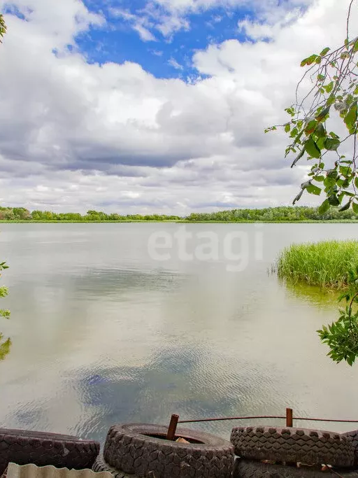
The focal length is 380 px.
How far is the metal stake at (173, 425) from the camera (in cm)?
261.1
